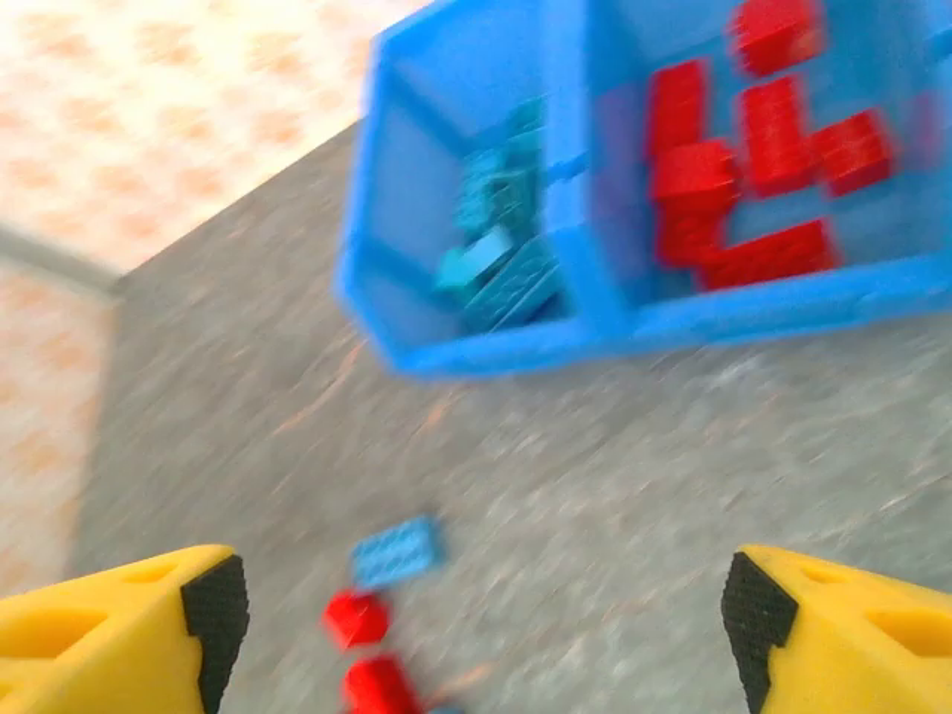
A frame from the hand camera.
To line the red lego at (854, 149) up horizontally with the small blue lego at (402, 551) in the image, which way should it slide, left or right? Answer: left
If you guide a person facing the camera toward the red lego at (854, 149) by clock directions, with 12 straight ahead, is it closer to 9 o'clock or 3 o'clock? Answer: 9 o'clock
